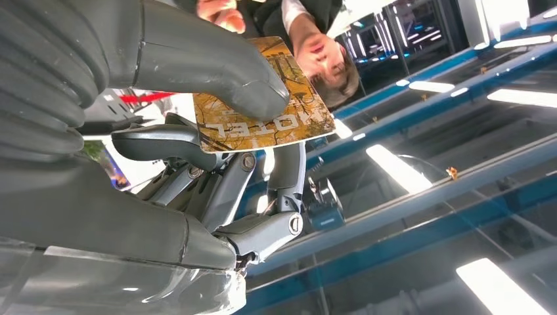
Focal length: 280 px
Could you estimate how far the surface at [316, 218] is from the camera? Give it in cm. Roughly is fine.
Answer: It's 237 cm away.
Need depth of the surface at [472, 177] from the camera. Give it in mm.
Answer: That's 2370 mm.
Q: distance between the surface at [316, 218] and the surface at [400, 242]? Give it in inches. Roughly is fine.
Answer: Just about 29 in.
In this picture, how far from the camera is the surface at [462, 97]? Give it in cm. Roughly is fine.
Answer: 387 cm, roughly.
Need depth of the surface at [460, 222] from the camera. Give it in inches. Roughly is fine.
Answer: The surface at [460, 222] sits about 90 in away.
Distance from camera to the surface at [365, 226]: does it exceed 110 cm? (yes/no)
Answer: Yes
